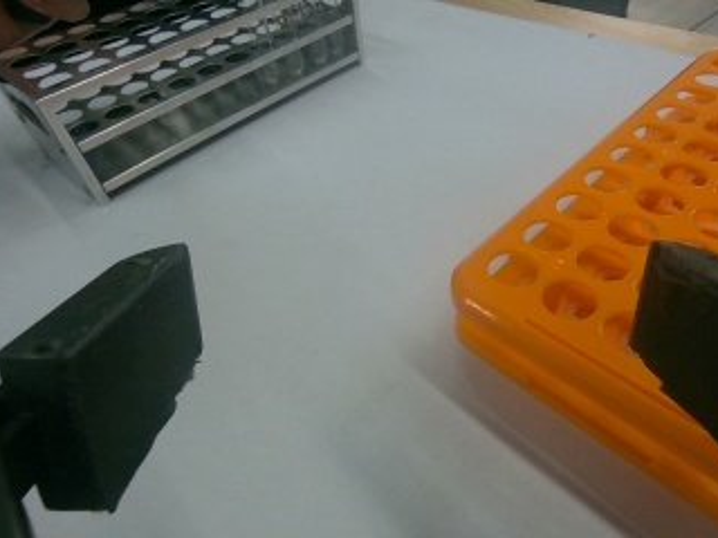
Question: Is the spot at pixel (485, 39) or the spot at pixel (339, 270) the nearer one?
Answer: spot at pixel (339, 270)

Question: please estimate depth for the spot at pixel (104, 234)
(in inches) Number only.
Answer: 11.7

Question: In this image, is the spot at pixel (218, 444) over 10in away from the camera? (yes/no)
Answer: No.

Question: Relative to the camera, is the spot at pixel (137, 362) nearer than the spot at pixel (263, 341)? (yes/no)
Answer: Yes.

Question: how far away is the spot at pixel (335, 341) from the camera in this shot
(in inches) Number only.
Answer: 8.7

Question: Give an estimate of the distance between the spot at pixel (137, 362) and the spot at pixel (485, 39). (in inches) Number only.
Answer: 17.5

